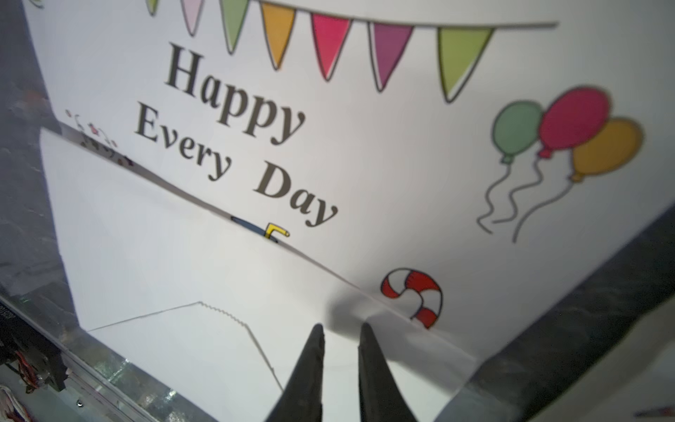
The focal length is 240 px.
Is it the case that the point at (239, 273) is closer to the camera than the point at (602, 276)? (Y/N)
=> N
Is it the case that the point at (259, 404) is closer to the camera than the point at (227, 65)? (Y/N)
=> N
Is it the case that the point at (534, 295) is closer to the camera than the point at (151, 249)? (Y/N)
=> Y
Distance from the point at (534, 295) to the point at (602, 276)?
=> 1.6 cm
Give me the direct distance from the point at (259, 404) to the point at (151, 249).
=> 10.3 cm
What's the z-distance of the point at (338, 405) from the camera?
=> 11.4 cm
